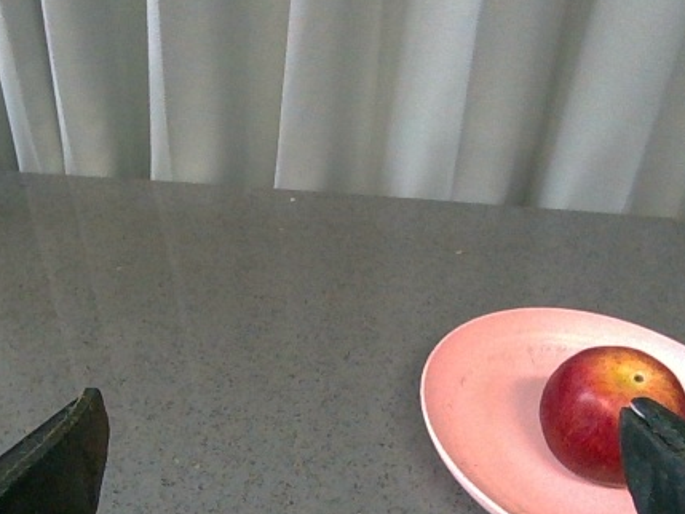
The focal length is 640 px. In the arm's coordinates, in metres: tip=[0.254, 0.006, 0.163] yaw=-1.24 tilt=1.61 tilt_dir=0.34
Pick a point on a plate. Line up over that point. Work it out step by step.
Plate: pixel (484, 401)
Spot straight below the gripper: below the picture
Gap right in the picture ≈ 0.125 m
Gap up in the picture ≈ 0.275 m
Picture right, in the arm's axes = (cos(yaw), sin(yaw)) = (cos(-1.24), sin(-1.24)) = (0.325, -0.946)
Picture up, in the arm's axes = (-sin(yaw), cos(yaw)) = (0.946, 0.325)
Move = gap right × picture right + gap up × picture up = 0.125 × (0.325, -0.946) + 0.275 × (0.946, 0.325) = (0.301, -0.029) m
New position = tip + move = (0.254, 0.006) + (0.301, -0.029) = (0.555, -0.023) m
Distance to move = √(0.301² + (-0.029)²) = 0.302 m
Lined up already (within 0.02 m)? 0.302 ≥ 0.02, so no
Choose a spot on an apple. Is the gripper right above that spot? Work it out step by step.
Apple: pixel (596, 401)
Spot straight below the gripper: below the picture
Gap right in the picture ≈ 0.163 m
Gap up in the picture ≈ 0.207 m
Picture right, in the arm's axes = (cos(yaw), sin(yaw)) = (cos(-1.24), sin(-1.24)) = (0.325, -0.946)
Picture up, in the arm's axes = (-sin(yaw), cos(yaw)) = (0.946, 0.325)
Move = gap right × picture right + gap up × picture up = 0.163 × (0.325, -0.946) + 0.207 × (0.946, 0.325) = (0.249, -0.087) m
New position = tip + move = (0.254, 0.006) + (0.249, -0.087) = (0.503, -0.081) m
Distance to move = √(0.249² + (-0.087)²) = 0.264 m
Lined up (within 0.02 m)? 0.264 ≥ 0.02, so no
